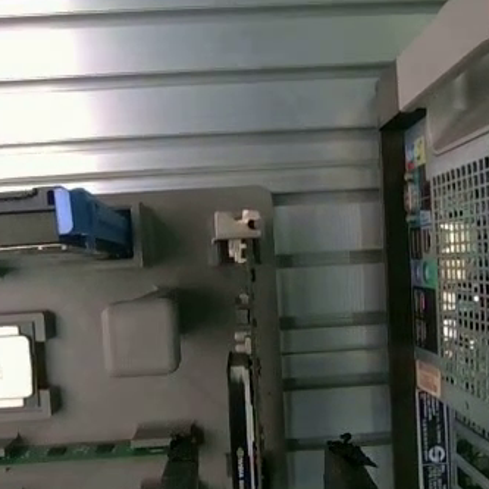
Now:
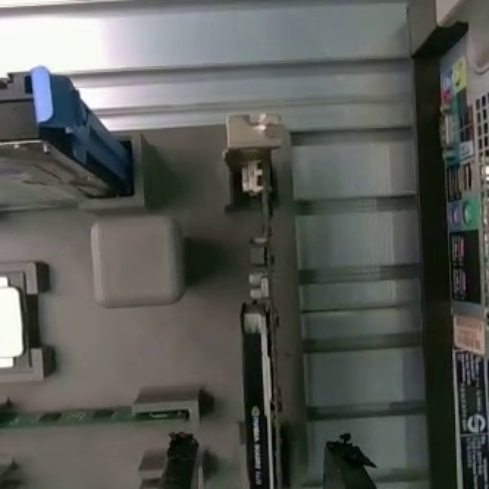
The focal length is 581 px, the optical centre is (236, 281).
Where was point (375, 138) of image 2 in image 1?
[347, 197]
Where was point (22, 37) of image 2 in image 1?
[30, 107]
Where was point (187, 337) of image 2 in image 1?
[179, 377]
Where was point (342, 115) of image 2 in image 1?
[319, 178]
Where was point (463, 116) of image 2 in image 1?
[423, 188]
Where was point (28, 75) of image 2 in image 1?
[51, 190]
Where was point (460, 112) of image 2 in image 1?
[420, 183]
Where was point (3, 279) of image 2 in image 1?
[14, 328]
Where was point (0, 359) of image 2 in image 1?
[12, 399]
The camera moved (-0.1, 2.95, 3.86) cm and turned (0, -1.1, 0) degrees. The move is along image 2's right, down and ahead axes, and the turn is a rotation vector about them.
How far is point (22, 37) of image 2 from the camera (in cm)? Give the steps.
Same point in image 1: (30, 107)
Lens distortion: small
Corrected for the turn = (30, 107) rotated by (0, 1.1, 0) degrees = (42, 108)
Disparity in y = 108 - 37 = 71 px
Pixels from centre = 108 - 281 = -173 px
Depth = (focal length * move down - pixels from centre * move ahead) / disparity = (581 * 2.95 - (-173) * 3.86) / 71 = (1713.95 - (-667.78)) / 71 = 2381.73 / 71 = 33.5 cm
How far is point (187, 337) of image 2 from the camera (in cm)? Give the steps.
Same point in image 1: (179, 377)
Lens distortion: small
Corrected for the turn = (179, 377) rotated by (0, 1.1, 0) degrees = (190, 377)
Disparity in y = 377 - 337 = 40 px
Pixels from centre = 377 - 281 = 96 px
Depth = (focal length * move down - pixels from centre * move ahead) / disparity = (581 * 2.95 - 96 * 3.86) / 40 = (1713.95 - 370.56) / 40 = 1343.39 / 40 = 33.6 cm
